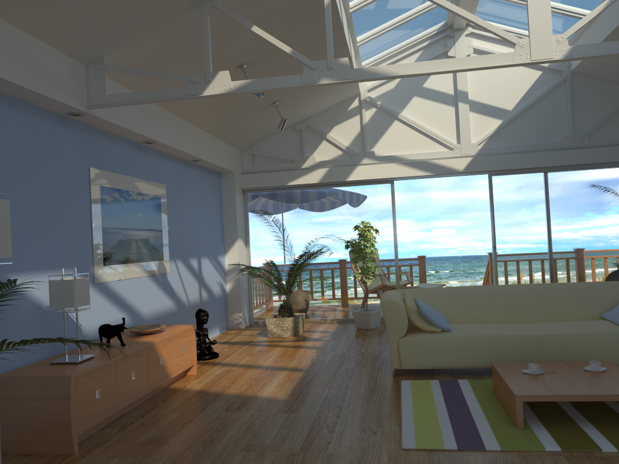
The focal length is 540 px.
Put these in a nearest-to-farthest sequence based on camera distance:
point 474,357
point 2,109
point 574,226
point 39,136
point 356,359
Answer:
point 2,109
point 39,136
point 474,357
point 356,359
point 574,226

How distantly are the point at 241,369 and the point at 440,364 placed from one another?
184 centimetres

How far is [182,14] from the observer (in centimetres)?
388

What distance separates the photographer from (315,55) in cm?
567

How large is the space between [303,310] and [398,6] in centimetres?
421

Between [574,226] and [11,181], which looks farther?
[574,226]

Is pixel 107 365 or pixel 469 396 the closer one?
pixel 107 365

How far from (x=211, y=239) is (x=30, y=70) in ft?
12.6

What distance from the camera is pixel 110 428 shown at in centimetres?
352

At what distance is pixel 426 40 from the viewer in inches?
296

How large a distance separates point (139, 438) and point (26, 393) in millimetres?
705

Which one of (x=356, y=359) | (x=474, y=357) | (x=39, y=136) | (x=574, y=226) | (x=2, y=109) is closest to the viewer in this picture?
(x=2, y=109)

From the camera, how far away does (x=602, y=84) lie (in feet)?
23.4

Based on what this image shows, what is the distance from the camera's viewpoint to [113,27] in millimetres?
3681

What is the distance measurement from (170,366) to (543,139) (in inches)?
223

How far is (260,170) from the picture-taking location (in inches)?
308

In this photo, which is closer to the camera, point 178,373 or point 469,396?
point 469,396

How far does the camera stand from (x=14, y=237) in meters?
3.43

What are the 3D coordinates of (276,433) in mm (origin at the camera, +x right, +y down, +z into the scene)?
(-200, 1225, 3258)

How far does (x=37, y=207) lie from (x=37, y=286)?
0.54 meters

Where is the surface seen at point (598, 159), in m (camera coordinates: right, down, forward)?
(3.79, -0.96, 7.03)

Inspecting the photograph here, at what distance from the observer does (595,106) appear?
7.14m

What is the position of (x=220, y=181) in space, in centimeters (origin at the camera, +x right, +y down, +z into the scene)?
(-125, -71, 754)
